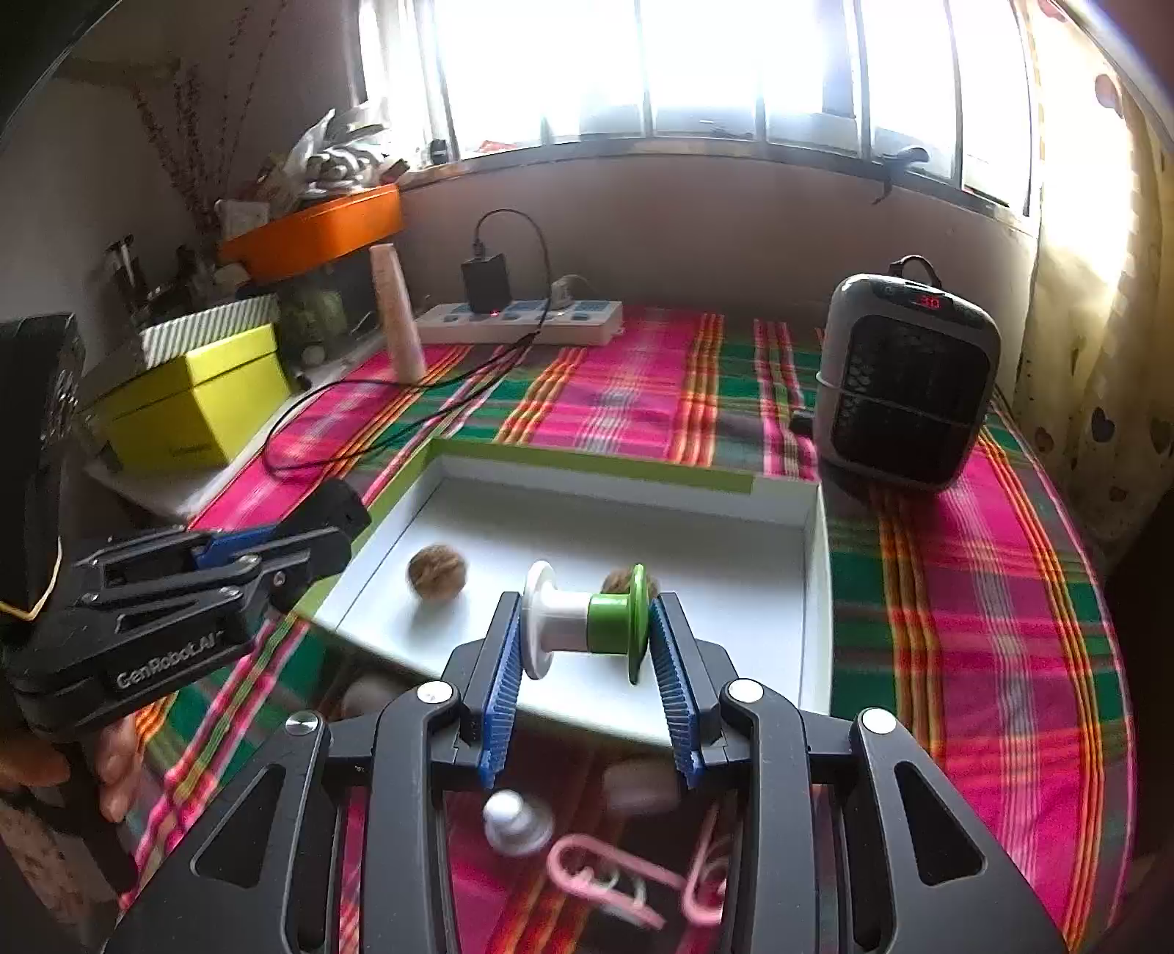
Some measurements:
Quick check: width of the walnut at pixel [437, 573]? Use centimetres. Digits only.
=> 3.0
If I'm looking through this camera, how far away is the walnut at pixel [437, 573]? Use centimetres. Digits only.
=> 21.3
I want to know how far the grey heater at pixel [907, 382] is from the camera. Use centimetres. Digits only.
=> 20.7
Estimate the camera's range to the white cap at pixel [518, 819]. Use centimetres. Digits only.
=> 13.0
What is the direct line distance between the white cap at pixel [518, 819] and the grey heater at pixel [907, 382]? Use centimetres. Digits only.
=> 28.8
